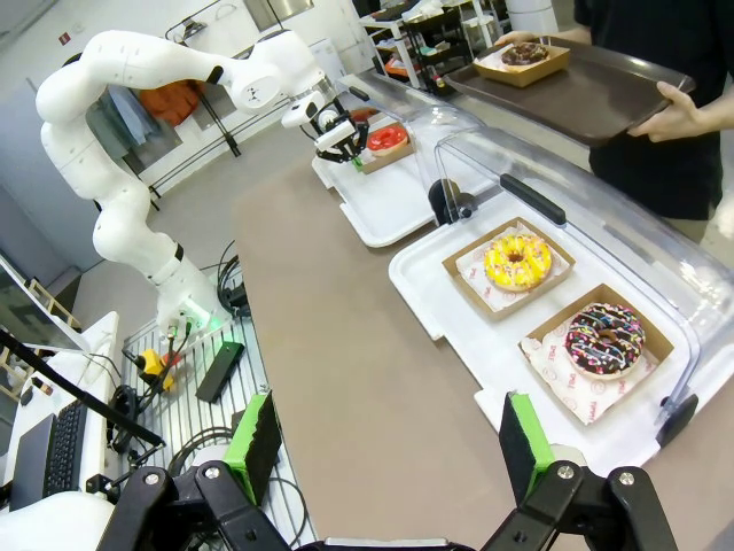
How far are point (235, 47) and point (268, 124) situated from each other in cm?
90.2

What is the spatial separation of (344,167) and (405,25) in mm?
2179

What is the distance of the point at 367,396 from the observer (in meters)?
0.535

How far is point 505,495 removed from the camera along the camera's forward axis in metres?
0.383

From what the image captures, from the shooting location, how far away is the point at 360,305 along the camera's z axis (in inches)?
25.60

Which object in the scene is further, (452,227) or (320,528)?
(452,227)

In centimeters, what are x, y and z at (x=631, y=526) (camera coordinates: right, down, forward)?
(6.0, 5.5, 6.9)

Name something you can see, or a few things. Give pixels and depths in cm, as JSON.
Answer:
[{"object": "sprinkled chocolate donut", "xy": [604, 338], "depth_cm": 40.8}, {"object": "yellow donut", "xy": [516, 260], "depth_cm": 55.0}]

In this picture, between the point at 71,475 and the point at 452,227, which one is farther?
the point at 71,475

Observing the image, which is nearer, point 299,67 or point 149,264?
point 299,67

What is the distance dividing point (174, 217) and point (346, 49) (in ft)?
7.351

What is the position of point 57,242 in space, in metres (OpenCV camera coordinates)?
(-3.095, -0.413, 3.316)

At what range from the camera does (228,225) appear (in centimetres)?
274.7

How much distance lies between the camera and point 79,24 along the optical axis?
2.437m

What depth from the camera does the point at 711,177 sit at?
1.584 ft

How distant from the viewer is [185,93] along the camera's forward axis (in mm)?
3266

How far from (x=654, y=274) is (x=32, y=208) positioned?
445.6 cm

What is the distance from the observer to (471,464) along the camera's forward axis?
0.421 meters
